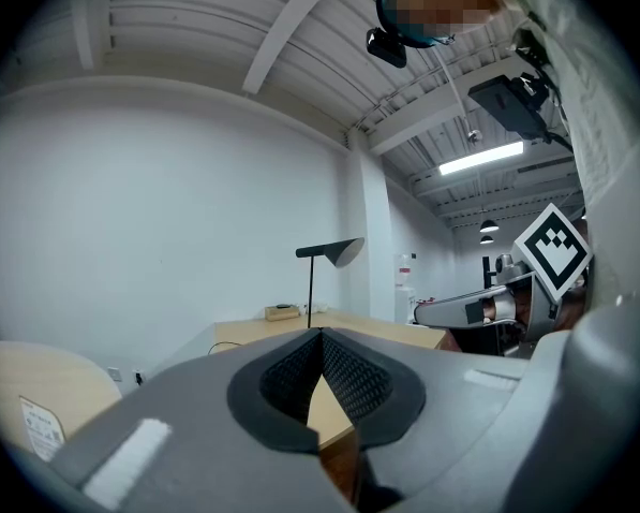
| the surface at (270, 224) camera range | 4.0 feet |
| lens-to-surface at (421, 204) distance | 11.3 feet |
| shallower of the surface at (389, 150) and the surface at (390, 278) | the surface at (390, 278) |
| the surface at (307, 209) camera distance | 4.7 feet |
